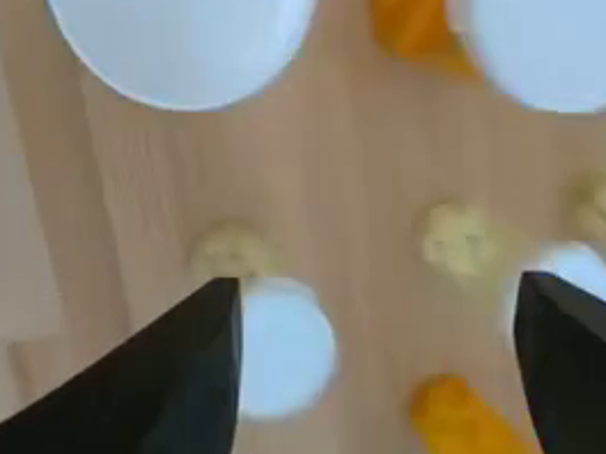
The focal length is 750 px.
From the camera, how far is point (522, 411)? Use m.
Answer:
0.240 m.
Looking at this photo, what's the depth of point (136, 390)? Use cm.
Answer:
7.1 cm.
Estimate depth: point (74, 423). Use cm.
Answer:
6.5 cm.
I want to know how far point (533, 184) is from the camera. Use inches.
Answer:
8.6 in.
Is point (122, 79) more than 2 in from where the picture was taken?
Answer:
Yes.
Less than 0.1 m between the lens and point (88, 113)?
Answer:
No.
